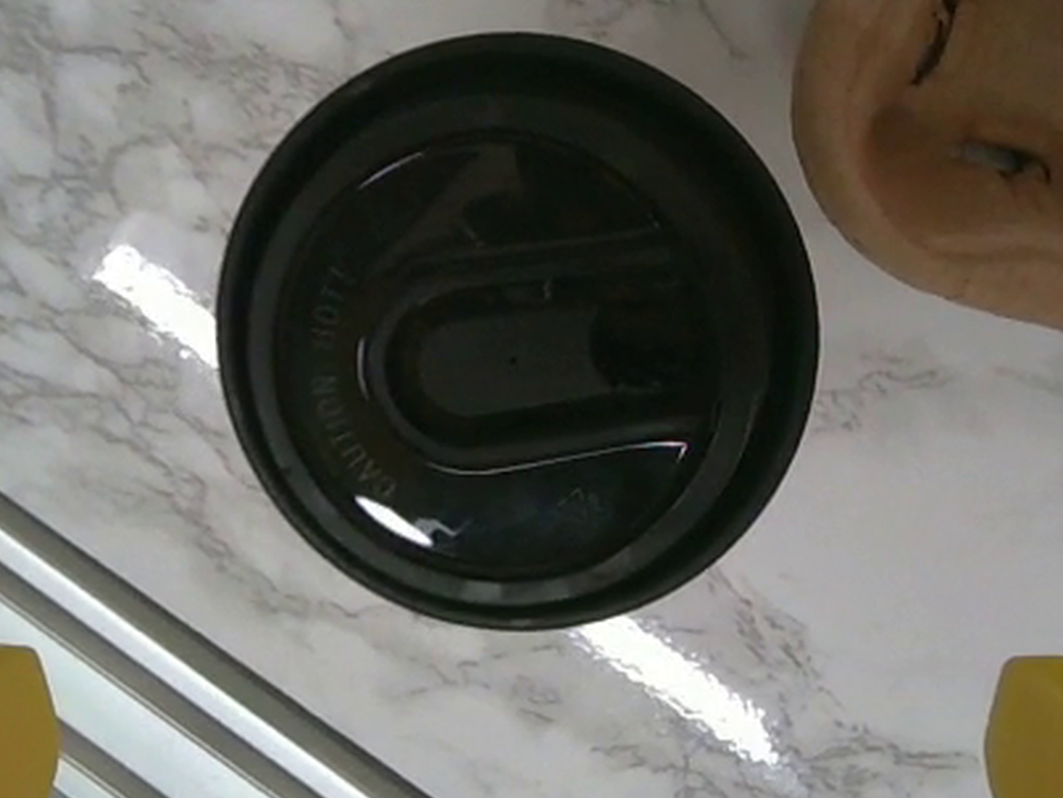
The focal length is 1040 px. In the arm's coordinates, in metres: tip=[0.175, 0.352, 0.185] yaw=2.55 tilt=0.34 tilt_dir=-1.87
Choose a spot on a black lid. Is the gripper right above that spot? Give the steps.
Black lid: pixel (519, 327)
Going straight down, the gripper lands at: (561, 529)
Offset right in the picture ~ -0.005 m
Offset up in the picture ~ 0.029 m
Picture right, in the arm's axes = (cos(yaw), sin(yaw)) = (cos(2.55), sin(2.55)) = (-0.830, 0.558)
Picture up, in the arm's axes = (-sin(yaw), cos(yaw)) = (-0.558, -0.830)
Move = offset right * picture right + offset up * picture up = -0.005 * (-0.830, 0.558) + 0.029 * (-0.558, -0.830) = (-0.012, -0.027) m
Goal = tip + move = (0.175, 0.352) + (-0.012, -0.027) = (0.163, 0.325) m
Length of the move = sqrt((-0.012)**2 + (-0.027)**2) = 0.030 m
Lined up (within 0.02 m)? 0.030 >= 0.02, so no
